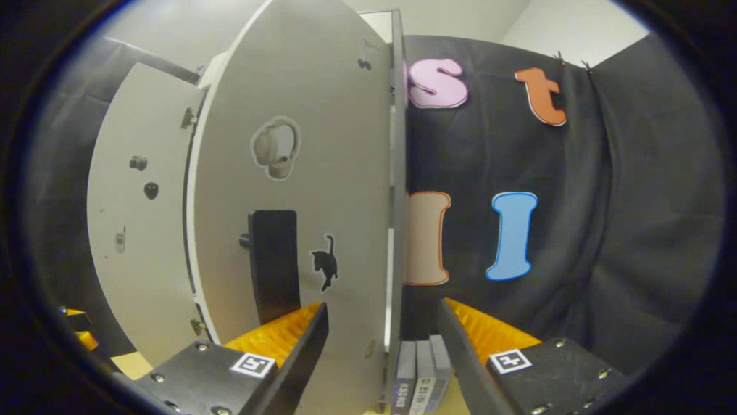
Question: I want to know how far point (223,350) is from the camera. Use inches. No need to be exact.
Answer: approximately 3 inches

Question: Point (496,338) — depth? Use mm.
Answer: approximately 83 millimetres

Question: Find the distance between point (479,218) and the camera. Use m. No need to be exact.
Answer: approximately 0.62 metres

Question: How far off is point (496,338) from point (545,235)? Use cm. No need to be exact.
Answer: approximately 71 centimetres

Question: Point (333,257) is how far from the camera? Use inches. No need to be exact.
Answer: approximately 8 inches

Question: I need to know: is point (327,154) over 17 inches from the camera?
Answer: nope

